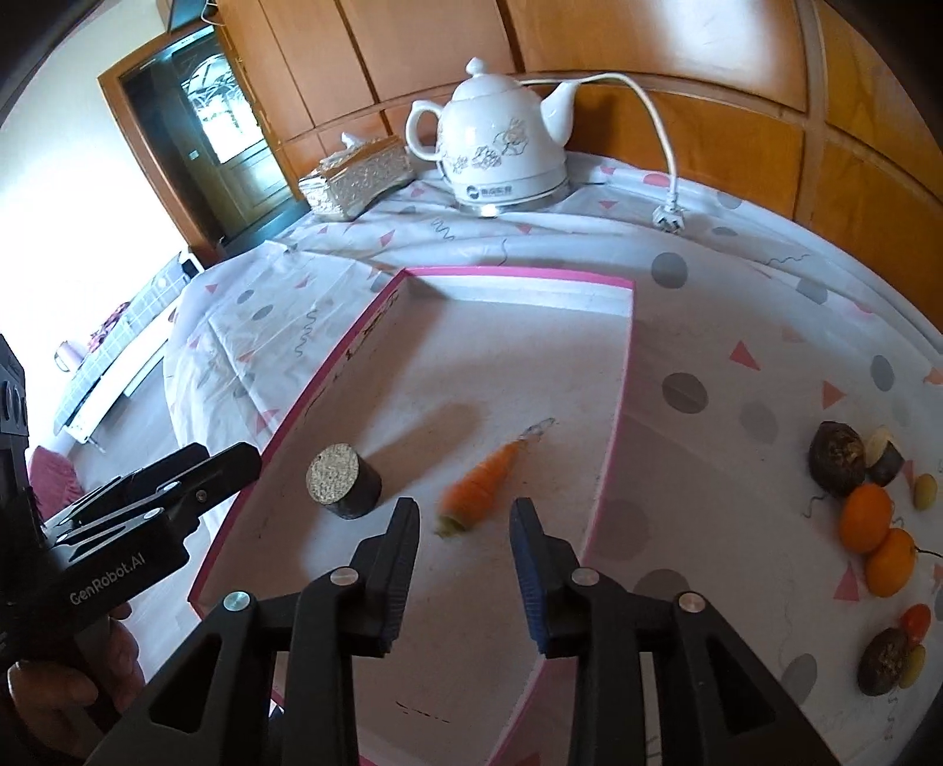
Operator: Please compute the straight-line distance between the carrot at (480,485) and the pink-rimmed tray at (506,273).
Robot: 15.6 cm
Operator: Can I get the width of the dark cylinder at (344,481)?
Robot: 4.2 cm
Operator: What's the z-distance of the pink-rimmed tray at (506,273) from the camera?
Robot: 24.7 cm
